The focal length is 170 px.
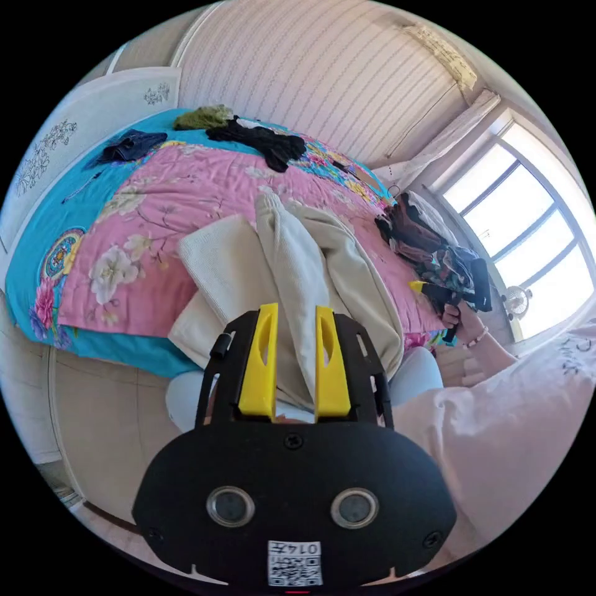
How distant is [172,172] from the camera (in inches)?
15.59

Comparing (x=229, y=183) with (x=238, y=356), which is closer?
(x=238, y=356)

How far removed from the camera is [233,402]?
0.199ft

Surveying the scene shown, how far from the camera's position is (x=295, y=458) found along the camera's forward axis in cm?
4.1

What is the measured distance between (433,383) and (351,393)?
58.4cm

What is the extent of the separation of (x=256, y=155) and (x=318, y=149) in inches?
33.18

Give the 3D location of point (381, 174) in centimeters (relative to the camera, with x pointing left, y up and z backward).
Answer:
(-97.9, 156.2, -162.4)

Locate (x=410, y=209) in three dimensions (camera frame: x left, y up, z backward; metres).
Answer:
(-0.533, 0.458, -0.670)

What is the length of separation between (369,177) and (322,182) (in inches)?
41.07

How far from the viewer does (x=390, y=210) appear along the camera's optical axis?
827 millimetres

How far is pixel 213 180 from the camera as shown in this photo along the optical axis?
1.487ft

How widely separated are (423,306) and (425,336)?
14.2 centimetres

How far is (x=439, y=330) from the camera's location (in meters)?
0.69

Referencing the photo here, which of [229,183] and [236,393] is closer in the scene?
[236,393]

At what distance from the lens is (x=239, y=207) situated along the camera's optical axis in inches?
17.55

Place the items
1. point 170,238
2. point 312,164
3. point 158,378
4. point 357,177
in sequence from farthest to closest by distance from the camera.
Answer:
point 357,177 > point 312,164 > point 170,238 > point 158,378

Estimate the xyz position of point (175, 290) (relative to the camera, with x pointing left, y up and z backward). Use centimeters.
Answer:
(24.0, 2.7, -28.6)

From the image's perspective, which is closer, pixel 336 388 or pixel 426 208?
pixel 336 388

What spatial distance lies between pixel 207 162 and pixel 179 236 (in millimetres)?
433

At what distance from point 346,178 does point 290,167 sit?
0.52 meters

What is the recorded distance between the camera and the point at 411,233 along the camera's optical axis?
69.6 cm

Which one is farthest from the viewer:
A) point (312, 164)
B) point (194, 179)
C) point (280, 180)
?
point (312, 164)

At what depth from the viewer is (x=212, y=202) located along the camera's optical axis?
40.7 centimetres
